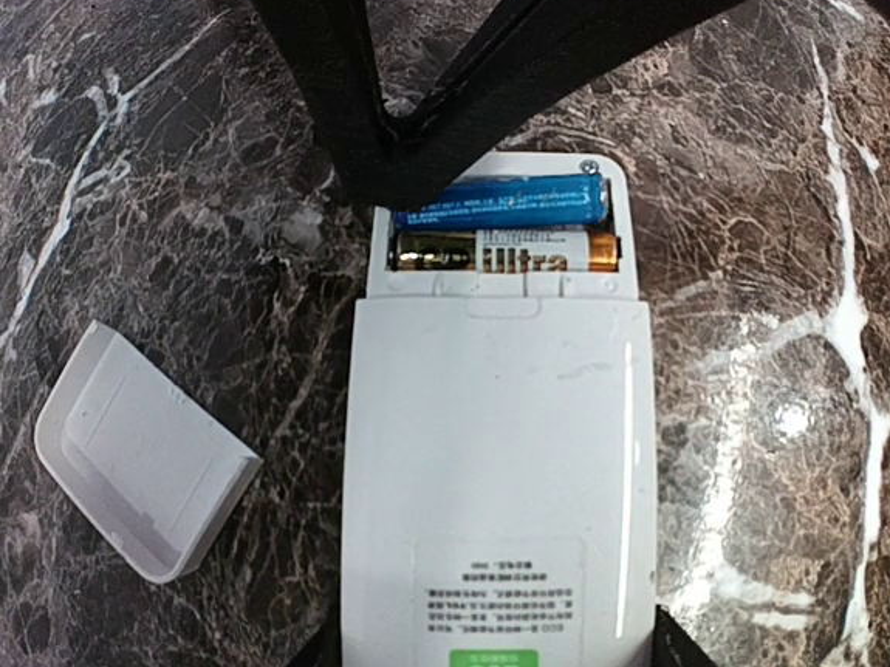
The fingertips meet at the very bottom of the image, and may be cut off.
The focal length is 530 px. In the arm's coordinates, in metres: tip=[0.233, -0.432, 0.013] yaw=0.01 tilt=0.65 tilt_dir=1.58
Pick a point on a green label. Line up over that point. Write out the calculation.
Green label: at (472, 666)
Going straight down, the gripper lands at: (494, 643)
Gap right in the image ≈ -0.004 m
Gap up in the image ≈ 0.001 m
Image right, in the arm's axes = (cos(yaw), sin(yaw)) = (cos(0.01), sin(0.01)) = (1.000, 0.010)
Image up, in the arm's axes = (-sin(yaw), cos(yaw)) = (-0.010, 1.000)
Move = gap right * image right + gap up * image up = -0.004 * (1.000, 0.010) + 0.001 * (-0.010, 1.000) = (-0.004, 0.001) m
Goal = tip + move = (0.233, -0.432) + (-0.004, 0.001) = (0.229, -0.431) m
Distance to move = sqrt((-0.004)^2 + 0.001^2) = 0.004 m
Already lined up (within 0.02 m)? 0.004 < 0.02, so yes
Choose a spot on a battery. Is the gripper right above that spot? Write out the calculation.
Battery: at (486, 251)
Going straight down, the gripper lands at: (494, 643)
Gap right in the image ≈ 0.000 m
Gap up in the image ≈ 0.074 m
Image right, in the arm's axes = (cos(yaw), sin(yaw)) = (cos(0.01), sin(0.01)) = (1.000, 0.010)
Image up, in the arm's axes = (-sin(yaw), cos(yaw)) = (-0.010, 1.000)
Move = gap right * image right + gap up * image up = 0.000 * (1.000, 0.010) + 0.074 * (-0.010, 1.000) = (-0.001, 0.074) m
Goal = tip + move = (0.233, -0.432) + (-0.001, 0.074) = (0.232, -0.358) m
Distance to move = sqrt((-0.001)^2 + 0.074^2) = 0.074 m
Lined up (within 0.02 m)? 0.074 >= 0.02, so no
